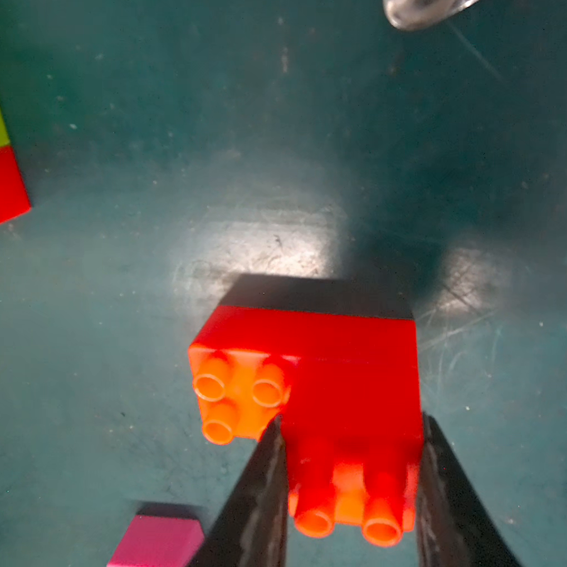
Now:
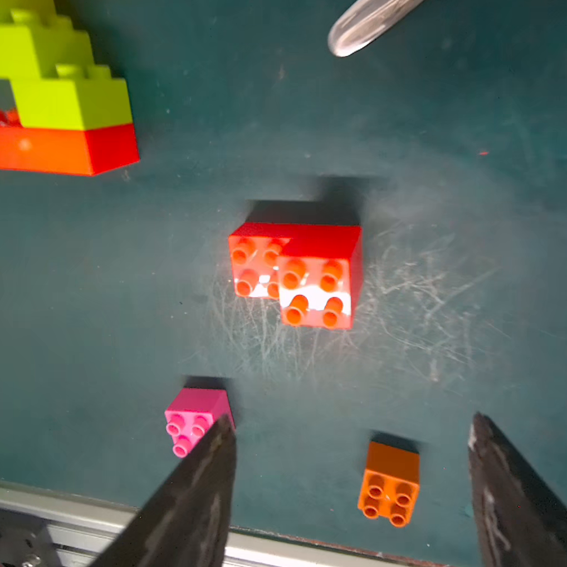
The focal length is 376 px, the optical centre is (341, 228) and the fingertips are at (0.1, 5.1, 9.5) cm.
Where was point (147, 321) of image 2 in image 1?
[72, 434]
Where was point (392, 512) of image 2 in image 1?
out of view
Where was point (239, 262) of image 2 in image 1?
[208, 394]
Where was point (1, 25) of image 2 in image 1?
out of view
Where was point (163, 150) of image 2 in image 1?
[70, 193]
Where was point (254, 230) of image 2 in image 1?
[235, 334]
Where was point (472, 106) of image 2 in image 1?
out of view
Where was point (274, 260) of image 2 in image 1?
[270, 394]
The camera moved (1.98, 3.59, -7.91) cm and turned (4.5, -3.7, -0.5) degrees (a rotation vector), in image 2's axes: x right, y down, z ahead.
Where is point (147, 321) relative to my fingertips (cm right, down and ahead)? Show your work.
Same point in image 1: (72, 434)
Lens distortion: small
Corrected for the turn = (72, 434) rotated by (-4.5, 3.7, 0.5) degrees = (94, 462)
Parallax in y = 462 - 321 = 141 px
Pixels from centre = 462 - 228 = 234 px
Depth = (focal length * move down - pixels from centre * move ahead) / parallax = (376 * 3.59 - 234 * (-7.91)) / 141 = (1349.84 - (-1850.94)) / 141 = 3200.78 / 141 = 22.7 cm
Right of the camera ≈ -11.7 cm
Down from the camera ≈ 5.2 cm
From the fingertips = (right, down, depth) - fingertips = (-11.7, 5.2, 22.7) - (0.1, 5.1, 9.5) = (-11.8, 0.1, 13.2) cm
Between the fingers? no
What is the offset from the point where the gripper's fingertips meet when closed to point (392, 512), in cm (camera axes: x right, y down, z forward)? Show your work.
Same point in image 1: out of view, so can't triangulate
Depth by eye ≈ 21.8 cm
Right of the camera ≈ 3.0 cm
Down from the camera ≈ 15.4 cm
From the fingertips = (right, down, depth) - fingertips = (3.0, 15.4, 21.8) - (0.1, 5.1, 9.5) = (2.9, 10.3, 12.3) cm
Between the fingers? no
